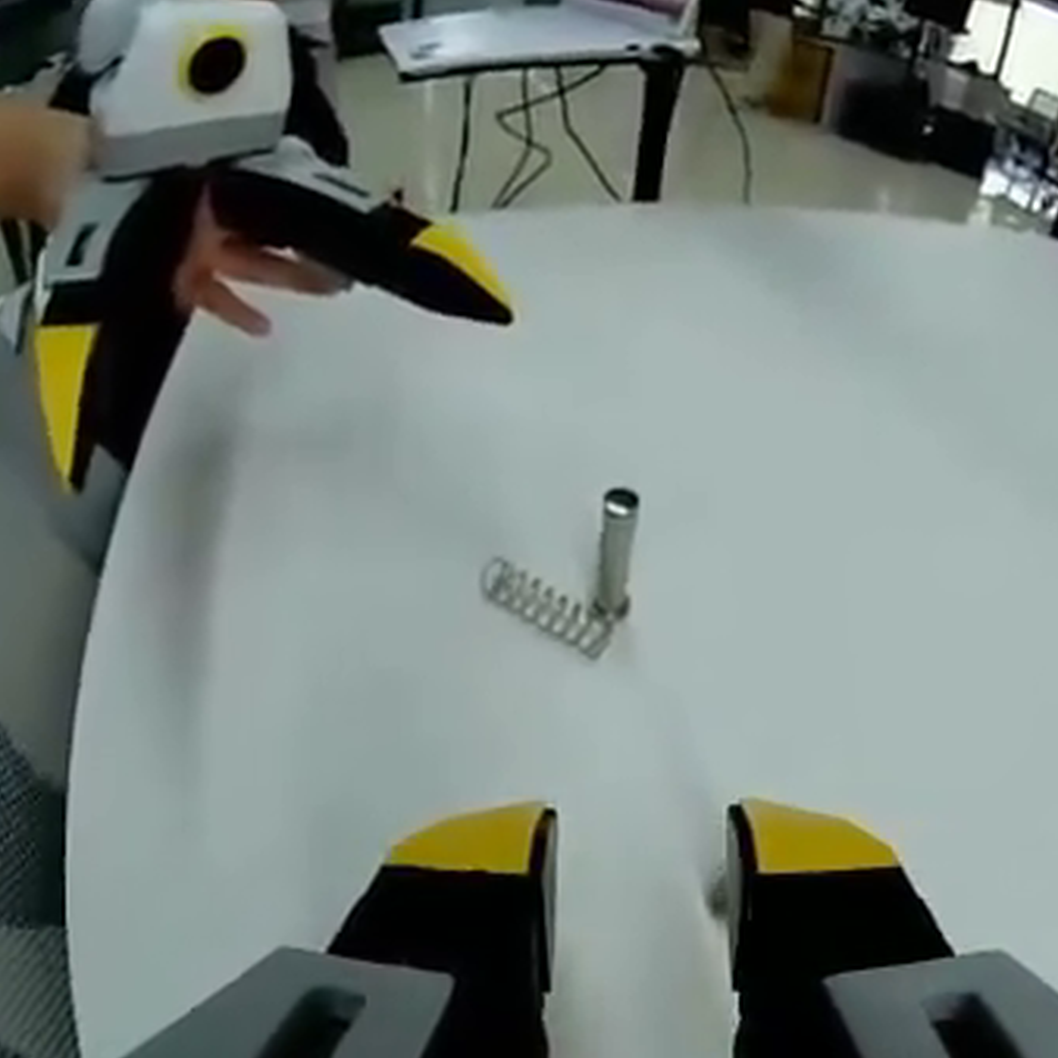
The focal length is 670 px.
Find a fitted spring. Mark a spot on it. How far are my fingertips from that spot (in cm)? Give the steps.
Where the fingertips would meet: at (637, 826), depth: about 12.5 cm
Fitted spring: at (511, 586), depth: about 25.0 cm
Forward = object depth - fingertip depth = 25.0 - 12.5 = 12.5 cm
Right of the fingertips: about -4.5 cm
Down from the fingertips: about -3.8 cm
Distance = sqrt(forward^2 + right^2 + down^2) = sqrt(12.5^2 + (-4.5)^2 + (-3.8)^2) = 13.8 cm
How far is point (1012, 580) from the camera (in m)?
0.277
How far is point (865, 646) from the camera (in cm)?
24.6
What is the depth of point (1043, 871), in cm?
17.9
